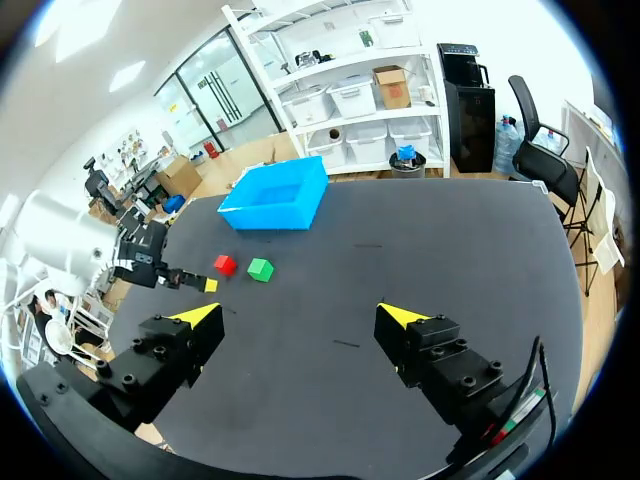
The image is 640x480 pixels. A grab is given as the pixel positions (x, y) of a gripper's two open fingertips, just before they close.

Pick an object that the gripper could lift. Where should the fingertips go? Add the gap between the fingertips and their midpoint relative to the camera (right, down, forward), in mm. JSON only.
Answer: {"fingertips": [[252, 286], [269, 259]], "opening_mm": 61, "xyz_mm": [-85, 71, 376]}

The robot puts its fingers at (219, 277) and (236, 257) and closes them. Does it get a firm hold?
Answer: Yes

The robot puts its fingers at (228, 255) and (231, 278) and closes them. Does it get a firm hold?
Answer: Yes

